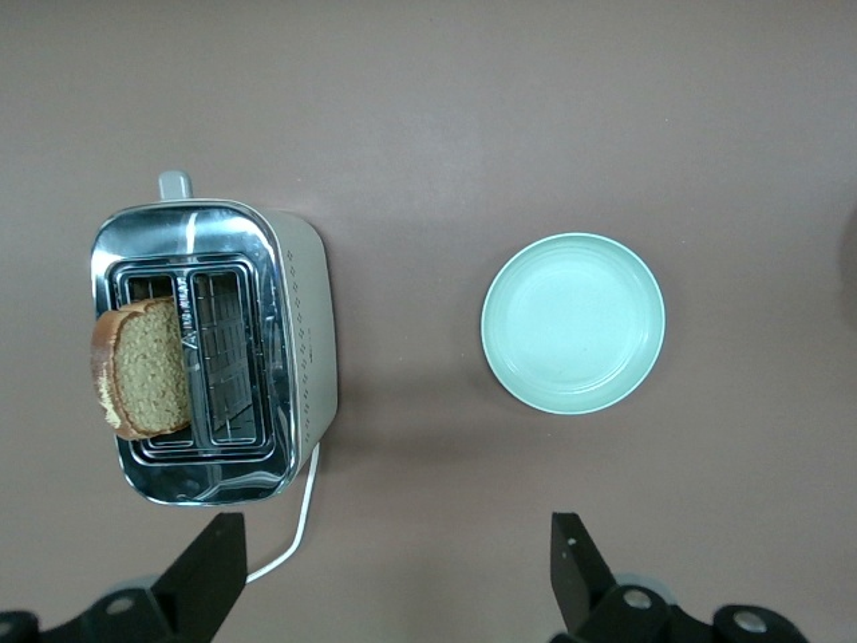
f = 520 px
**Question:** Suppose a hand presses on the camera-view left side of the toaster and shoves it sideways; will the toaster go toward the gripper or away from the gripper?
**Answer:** toward the gripper

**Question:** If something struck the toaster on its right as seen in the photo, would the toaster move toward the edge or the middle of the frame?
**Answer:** the edge

